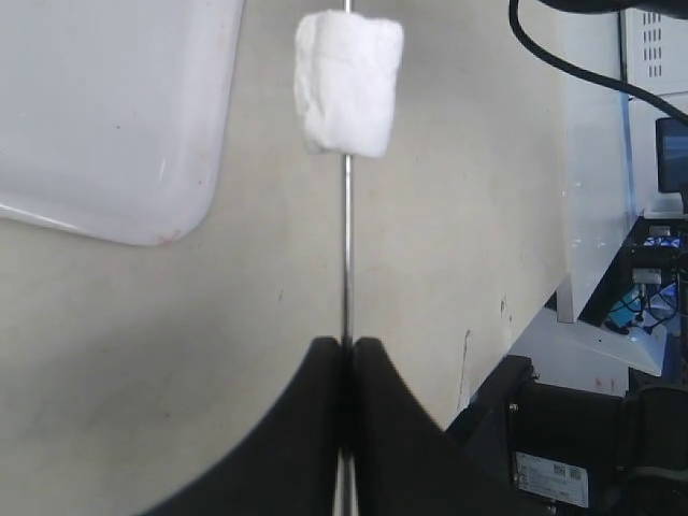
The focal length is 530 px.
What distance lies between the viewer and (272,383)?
0.842 feet

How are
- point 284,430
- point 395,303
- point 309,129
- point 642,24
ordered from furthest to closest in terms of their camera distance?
point 642,24 > point 395,303 > point 309,129 > point 284,430

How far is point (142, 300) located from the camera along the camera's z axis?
7.83 inches

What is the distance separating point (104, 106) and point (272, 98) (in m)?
0.093

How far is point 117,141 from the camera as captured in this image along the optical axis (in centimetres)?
19.0

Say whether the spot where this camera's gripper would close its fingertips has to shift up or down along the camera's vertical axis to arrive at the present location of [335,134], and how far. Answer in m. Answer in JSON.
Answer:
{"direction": "up", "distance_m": 0.050}

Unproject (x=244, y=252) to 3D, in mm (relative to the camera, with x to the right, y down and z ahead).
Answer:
(-45, 8, 243)

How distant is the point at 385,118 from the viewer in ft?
0.329

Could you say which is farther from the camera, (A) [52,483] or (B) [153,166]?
(B) [153,166]

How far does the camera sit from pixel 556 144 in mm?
778

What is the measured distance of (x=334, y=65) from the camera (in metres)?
0.096

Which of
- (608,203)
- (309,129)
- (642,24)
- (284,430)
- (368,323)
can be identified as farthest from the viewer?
(642,24)

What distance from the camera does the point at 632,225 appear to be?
1.516 metres

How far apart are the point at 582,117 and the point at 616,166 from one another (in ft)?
1.404

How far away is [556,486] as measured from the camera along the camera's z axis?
478 millimetres

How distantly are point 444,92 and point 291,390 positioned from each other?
0.394 m

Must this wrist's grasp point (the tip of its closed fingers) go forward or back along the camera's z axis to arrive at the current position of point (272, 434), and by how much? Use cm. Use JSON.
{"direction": "back", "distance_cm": 4.3}

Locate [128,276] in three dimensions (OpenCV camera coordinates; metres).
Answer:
(-0.078, 0.016, 0.194)

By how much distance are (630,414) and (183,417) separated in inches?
15.88

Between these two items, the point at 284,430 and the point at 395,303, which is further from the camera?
the point at 395,303

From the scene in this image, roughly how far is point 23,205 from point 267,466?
0.424 ft

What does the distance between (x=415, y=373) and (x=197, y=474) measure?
0.201 metres

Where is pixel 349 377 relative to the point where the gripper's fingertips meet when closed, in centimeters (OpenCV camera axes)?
(0.0, -0.4, -1.8)

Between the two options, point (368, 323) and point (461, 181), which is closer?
point (368, 323)

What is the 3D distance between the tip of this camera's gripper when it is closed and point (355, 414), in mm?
23

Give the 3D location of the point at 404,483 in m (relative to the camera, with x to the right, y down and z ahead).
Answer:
(0.008, 0.030, 0.065)

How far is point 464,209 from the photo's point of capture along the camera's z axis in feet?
1.560
